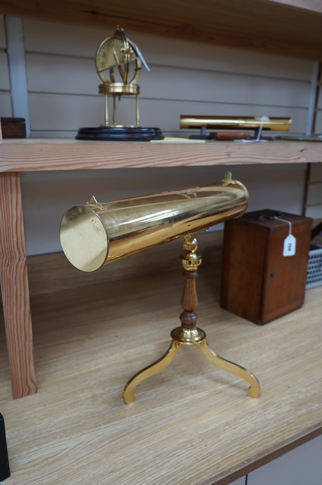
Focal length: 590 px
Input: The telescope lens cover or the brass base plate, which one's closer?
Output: the telescope lens cover
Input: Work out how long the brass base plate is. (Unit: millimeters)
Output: about 60mm
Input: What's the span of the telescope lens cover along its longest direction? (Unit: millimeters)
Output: about 94mm
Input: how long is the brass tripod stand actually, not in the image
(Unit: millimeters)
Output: about 309mm
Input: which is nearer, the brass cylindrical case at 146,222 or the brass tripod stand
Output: the brass cylindrical case
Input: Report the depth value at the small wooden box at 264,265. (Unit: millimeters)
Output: about 1280mm
